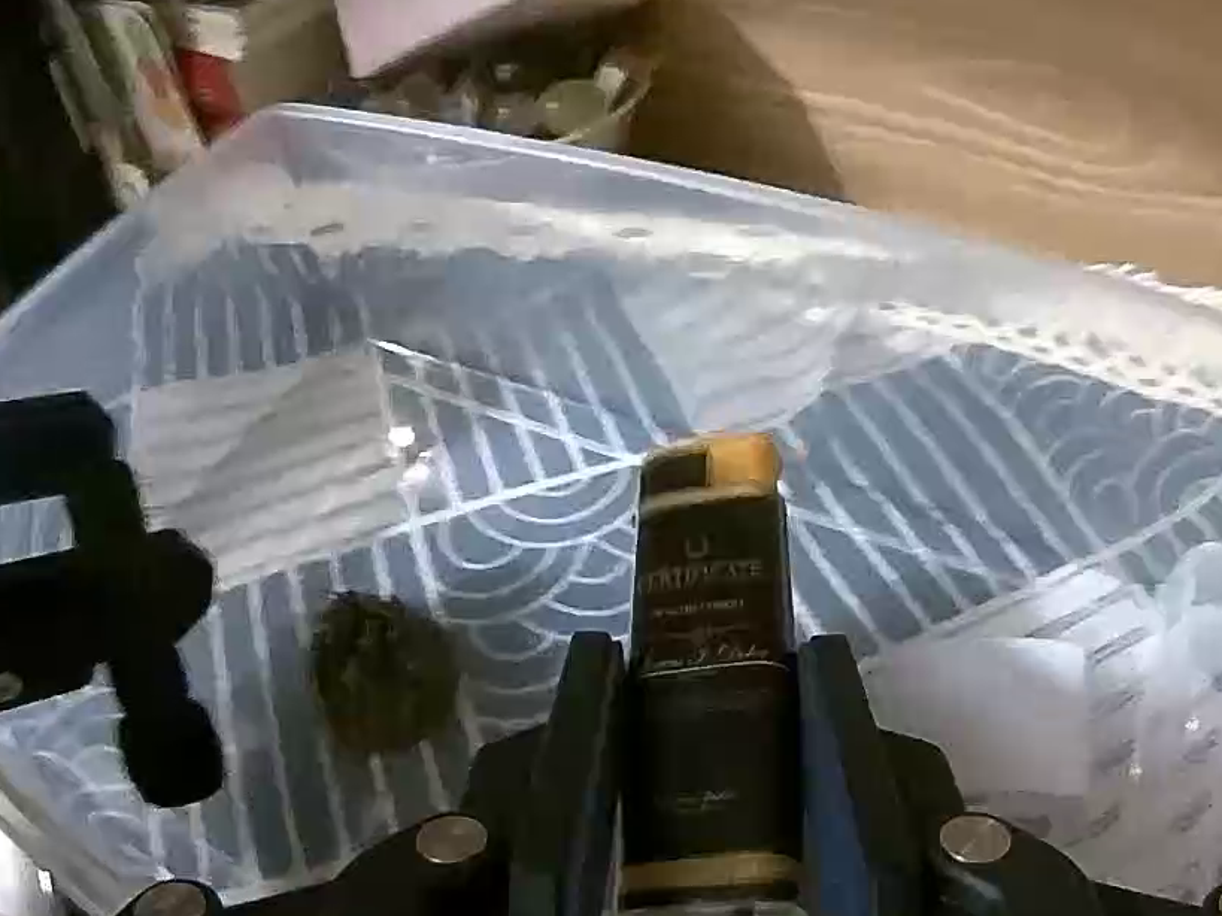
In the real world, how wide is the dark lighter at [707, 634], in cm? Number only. 2
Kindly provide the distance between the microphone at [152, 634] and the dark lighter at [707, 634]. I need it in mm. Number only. 85
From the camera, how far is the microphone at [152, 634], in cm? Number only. 12
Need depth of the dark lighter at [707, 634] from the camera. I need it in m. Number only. 0.12
